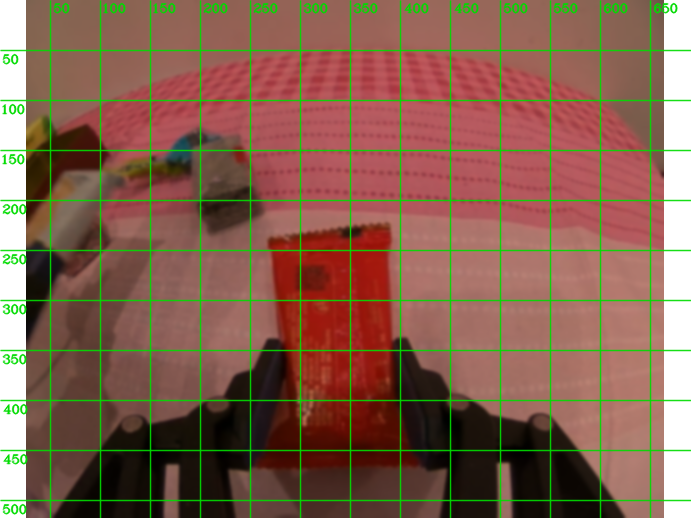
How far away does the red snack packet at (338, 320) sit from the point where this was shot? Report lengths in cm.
~11.0 centimetres

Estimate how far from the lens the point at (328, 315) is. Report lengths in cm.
~11.2 centimetres

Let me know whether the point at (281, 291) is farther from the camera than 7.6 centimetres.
yes

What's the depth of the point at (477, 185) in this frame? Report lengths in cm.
~17.4 centimetres

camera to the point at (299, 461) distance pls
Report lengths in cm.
~9.0 centimetres

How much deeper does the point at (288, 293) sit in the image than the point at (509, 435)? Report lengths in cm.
~5.9 centimetres

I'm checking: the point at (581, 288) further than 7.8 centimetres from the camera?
yes

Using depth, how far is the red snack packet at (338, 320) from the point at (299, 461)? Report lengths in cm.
~5.6 centimetres

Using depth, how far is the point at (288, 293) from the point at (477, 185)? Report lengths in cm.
~13.6 centimetres

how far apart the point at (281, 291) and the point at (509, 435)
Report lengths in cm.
~9.7 centimetres

